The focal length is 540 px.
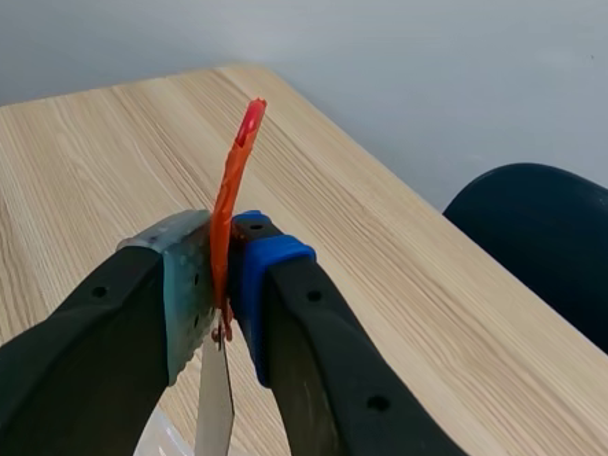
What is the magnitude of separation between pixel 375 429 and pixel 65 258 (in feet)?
1.508

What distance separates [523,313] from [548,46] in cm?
43.5

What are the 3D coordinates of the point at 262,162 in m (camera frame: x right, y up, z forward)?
(-0.047, 0.074, 0.609)

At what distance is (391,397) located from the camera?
0.217ft

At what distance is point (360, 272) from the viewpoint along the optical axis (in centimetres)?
50.8

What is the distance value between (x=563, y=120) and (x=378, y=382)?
2.853 ft

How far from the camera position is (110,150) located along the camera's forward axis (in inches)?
23.10

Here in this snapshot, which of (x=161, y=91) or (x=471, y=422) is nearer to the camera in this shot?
(x=471, y=422)

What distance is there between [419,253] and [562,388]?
0.169 meters

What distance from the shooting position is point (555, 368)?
0.461 m

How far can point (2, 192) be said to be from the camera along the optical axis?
0.514 m

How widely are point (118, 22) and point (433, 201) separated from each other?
22.85 inches

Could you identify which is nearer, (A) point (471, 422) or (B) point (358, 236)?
(A) point (471, 422)

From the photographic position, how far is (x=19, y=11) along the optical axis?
730 mm

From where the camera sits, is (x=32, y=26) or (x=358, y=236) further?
(x=32, y=26)

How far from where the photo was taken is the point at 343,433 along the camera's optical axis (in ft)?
0.200

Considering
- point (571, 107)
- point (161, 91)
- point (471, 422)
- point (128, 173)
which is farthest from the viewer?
point (571, 107)

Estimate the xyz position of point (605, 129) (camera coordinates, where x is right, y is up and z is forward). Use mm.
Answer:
(459, 150, 837)

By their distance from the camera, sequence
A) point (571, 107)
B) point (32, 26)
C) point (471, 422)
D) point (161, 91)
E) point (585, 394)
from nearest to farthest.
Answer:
point (471, 422) → point (585, 394) → point (161, 91) → point (32, 26) → point (571, 107)

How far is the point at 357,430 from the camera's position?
61 millimetres

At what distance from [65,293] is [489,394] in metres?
0.353

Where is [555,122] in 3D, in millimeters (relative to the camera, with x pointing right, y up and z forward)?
(381, 160, 832)

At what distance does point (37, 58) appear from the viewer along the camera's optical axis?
0.781 m
